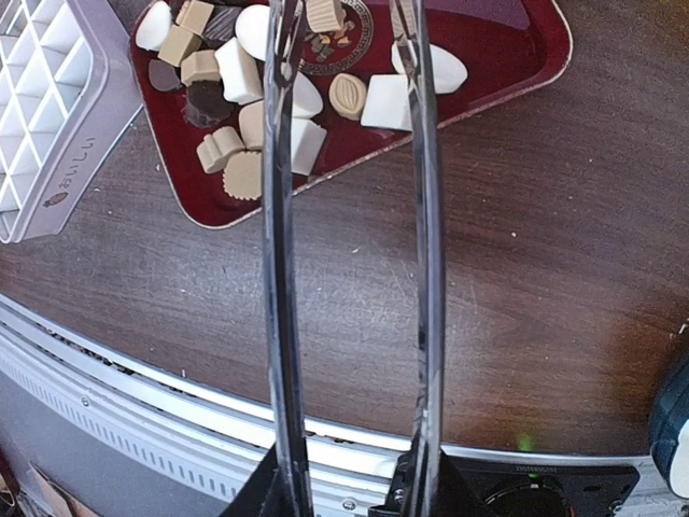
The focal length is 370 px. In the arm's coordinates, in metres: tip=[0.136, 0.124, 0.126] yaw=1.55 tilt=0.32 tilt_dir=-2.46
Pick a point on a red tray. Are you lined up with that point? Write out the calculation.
Red tray: at (512, 43)
Going straight down, the gripper lands at: (399, 315)
Offset right in the image ≈ 0.066 m
Offset up in the image ≈ 0.154 m
Image right, in the arm's axes = (cos(yaw), sin(yaw)) = (cos(1.55), sin(1.55)) = (0.021, 1.000)
Image up, in the arm's axes = (-sin(yaw), cos(yaw)) = (-1.000, 0.021)
Move = offset right · image right + offset up · image up = 0.066 · (0.021, 1.000) + 0.154 · (-1.000, 0.021) = (-0.153, 0.069) m
Target = tip + move = (0.136, 0.124) + (-0.153, 0.069) = (-0.017, 0.193) m
Distance to move = √((-0.153)² + 0.069²) = 0.168 m
Lined up (within 0.02 m)? 0.168 ≥ 0.02, so no
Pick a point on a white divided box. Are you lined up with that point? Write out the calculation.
White divided box: at (70, 99)
Going straight down, the gripper lands at: (399, 315)
Offset right in the image ≈ -0.205 m
Offset up in the image ≈ 0.145 m
Image right, in the arm's axes = (cos(yaw), sin(yaw)) = (cos(1.55), sin(1.55)) = (0.021, 1.000)
Image up, in the arm's axes = (-sin(yaw), cos(yaw)) = (-1.000, 0.021)
Move = offset right · image right + offset up · image up = -0.205 · (0.021, 1.000) + 0.145 · (-1.000, 0.021) = (-0.149, -0.202) m
Target = tip + move = (0.136, 0.124) + (-0.149, -0.202) = (-0.013, -0.078) m
Distance to move = √((-0.149)² + (-0.202)²) = 0.251 m
Lined up (within 0.02 m)? 0.251 ≥ 0.02, so no
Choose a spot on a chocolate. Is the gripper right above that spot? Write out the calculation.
Chocolate: at (207, 110)
Going straight down, the gripper lands at: (399, 315)
Offset right in the image ≈ -0.102 m
Offset up in the image ≈ 0.120 m
Image right, in the arm's axes = (cos(yaw), sin(yaw)) = (cos(1.55), sin(1.55)) = (0.021, 1.000)
Image up, in the arm's axes = (-sin(yaw), cos(yaw)) = (-1.000, 0.021)
Move = offset right · image right + offset up · image up = -0.102 · (0.021, 1.000) + 0.120 · (-1.000, 0.021) = (-0.122, -0.099) m
Target = tip + move = (0.136, 0.124) + (-0.122, -0.099) = (0.014, 0.025) m
Distance to move = √((-0.122)² + (-0.099)²) = 0.157 m
Lined up (within 0.02 m)? 0.157 ≥ 0.02, so no
